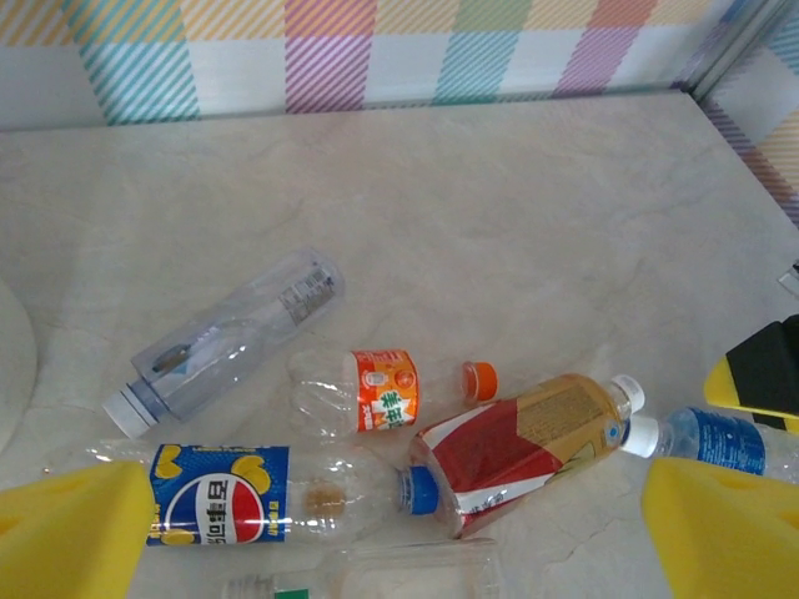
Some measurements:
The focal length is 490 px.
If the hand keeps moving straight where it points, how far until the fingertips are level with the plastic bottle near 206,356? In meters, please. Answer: About 0.212 meters
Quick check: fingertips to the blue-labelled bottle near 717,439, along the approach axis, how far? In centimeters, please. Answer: About 20.1 centimeters
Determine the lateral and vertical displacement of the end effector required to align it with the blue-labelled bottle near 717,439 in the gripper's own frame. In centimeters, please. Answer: Right: 23.3 centimeters and down: 17.0 centimeters
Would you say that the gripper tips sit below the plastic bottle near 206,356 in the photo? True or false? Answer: True
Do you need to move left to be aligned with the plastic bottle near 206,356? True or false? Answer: True
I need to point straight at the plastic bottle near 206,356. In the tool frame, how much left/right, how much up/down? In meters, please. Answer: Left: 0.125 meters and down: 0.105 meters
